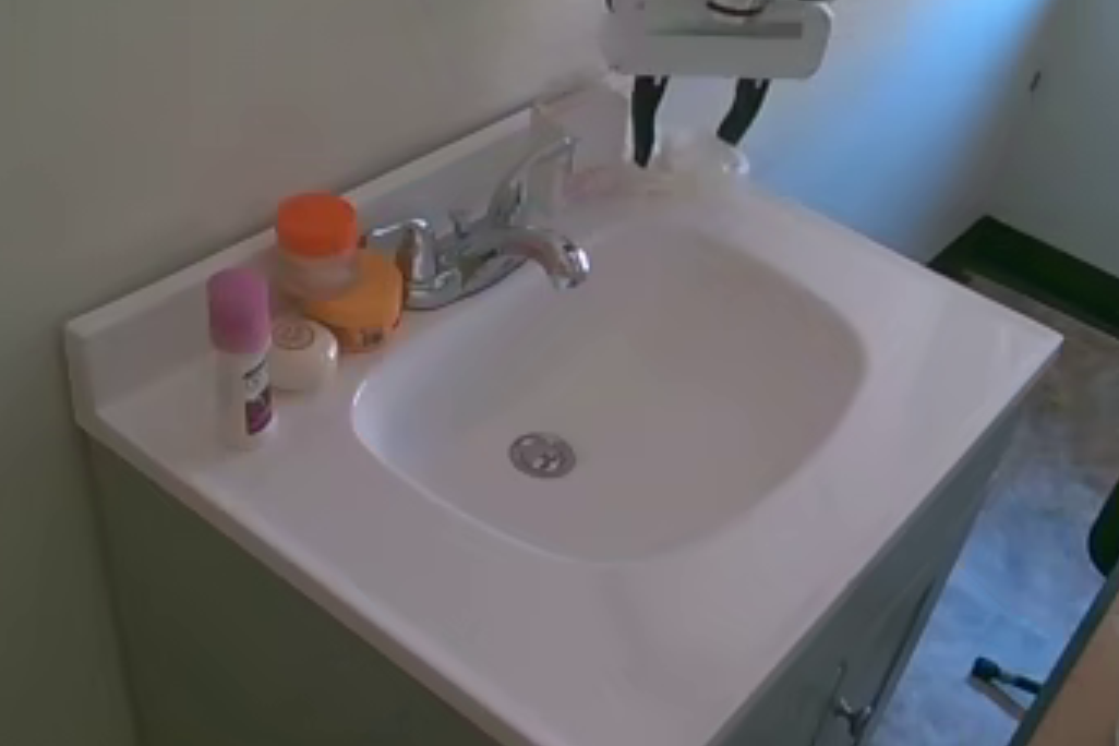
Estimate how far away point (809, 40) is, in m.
1.095
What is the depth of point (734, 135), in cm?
115.5
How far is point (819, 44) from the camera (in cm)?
109.6
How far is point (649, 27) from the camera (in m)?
1.046
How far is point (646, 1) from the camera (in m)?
1.024
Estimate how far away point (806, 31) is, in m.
1.087
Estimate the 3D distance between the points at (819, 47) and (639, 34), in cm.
16.5
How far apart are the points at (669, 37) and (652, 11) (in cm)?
3.0
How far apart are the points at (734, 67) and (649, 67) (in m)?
0.077
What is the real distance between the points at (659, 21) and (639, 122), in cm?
9.7
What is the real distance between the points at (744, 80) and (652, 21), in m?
0.114
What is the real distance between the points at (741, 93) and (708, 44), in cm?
6.9
